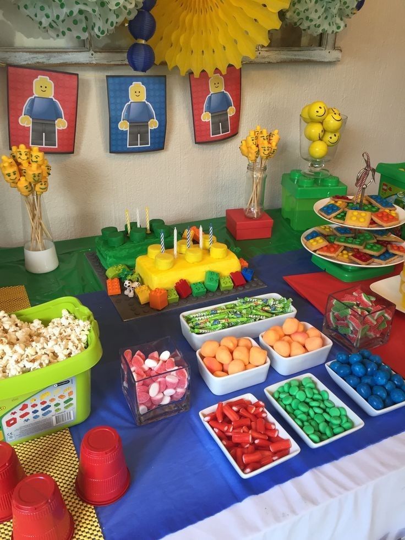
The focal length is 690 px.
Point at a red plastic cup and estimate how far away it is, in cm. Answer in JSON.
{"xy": [102, 467], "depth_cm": 104.7}
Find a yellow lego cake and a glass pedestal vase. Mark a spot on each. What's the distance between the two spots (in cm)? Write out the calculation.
Yellow lego cake: pixel (184, 265), depth ≈ 153.0 cm
Glass pedestal vase: pixel (37, 236), depth ≈ 156.2 cm
Gap across the image ≈ 34.1 cm
Depth gap = 156.2 − 153.0 = 3.2 cm
Total distance = √(gap across the image² + depth gap²) = √(34.1² + 3.2²) = 34.2 cm
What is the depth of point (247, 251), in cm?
172.7
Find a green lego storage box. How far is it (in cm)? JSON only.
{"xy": [306, 197], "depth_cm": 179.6}
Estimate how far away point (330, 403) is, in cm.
120.0
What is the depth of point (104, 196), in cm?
176.9
